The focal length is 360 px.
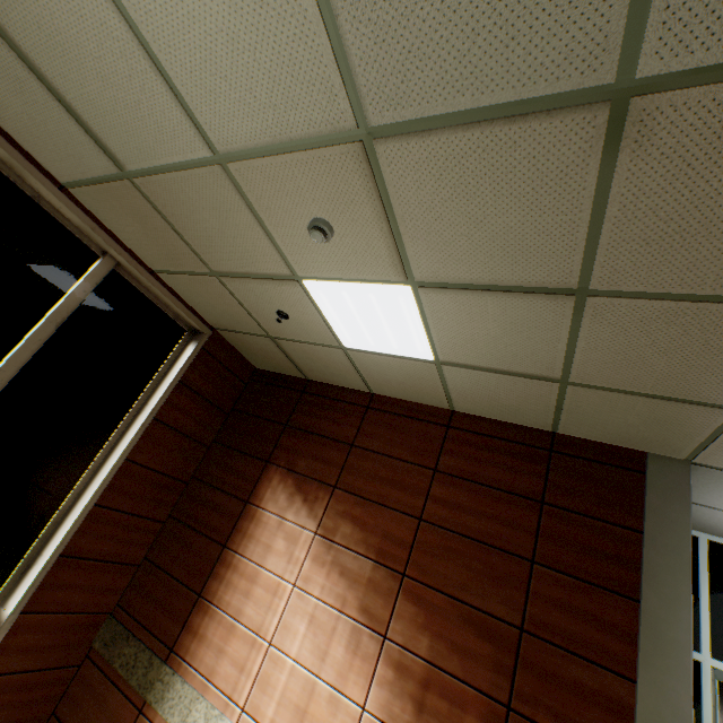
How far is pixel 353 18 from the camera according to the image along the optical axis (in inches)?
52.8

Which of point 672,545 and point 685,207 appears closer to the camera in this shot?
point 685,207

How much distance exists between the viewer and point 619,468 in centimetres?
320

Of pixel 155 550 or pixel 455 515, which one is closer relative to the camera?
pixel 455 515

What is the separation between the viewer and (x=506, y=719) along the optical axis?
2.60 m

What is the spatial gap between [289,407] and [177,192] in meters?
2.90

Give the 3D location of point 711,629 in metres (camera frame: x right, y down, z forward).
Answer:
(3.71, 2.85, 3.83)

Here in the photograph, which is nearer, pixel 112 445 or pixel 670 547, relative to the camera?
pixel 670 547

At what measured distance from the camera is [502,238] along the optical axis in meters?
1.90

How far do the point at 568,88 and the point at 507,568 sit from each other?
331 cm

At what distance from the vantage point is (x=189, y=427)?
4.59 meters

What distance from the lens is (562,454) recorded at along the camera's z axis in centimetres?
342

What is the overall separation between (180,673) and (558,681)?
3.37m

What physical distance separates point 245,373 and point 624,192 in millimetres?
4777

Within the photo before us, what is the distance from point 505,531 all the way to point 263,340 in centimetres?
325

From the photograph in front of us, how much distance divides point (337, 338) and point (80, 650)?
4290mm

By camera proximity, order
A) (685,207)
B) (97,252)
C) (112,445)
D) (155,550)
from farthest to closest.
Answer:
(155,550) → (112,445) → (97,252) → (685,207)

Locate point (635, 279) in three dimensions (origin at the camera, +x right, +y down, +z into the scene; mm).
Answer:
(1369, -409, 1807)

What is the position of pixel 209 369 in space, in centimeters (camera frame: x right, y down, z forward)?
(-199, 11, 473)

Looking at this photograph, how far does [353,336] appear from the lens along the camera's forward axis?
342cm

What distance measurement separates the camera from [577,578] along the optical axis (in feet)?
9.48

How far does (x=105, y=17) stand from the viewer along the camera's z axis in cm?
170

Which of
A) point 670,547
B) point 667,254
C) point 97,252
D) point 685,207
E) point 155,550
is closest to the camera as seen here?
point 685,207
